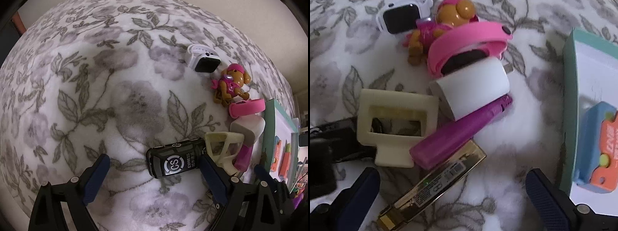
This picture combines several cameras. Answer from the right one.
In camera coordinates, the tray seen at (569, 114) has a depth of 4.7 in.
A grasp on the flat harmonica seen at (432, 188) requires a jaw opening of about 0.6 in.
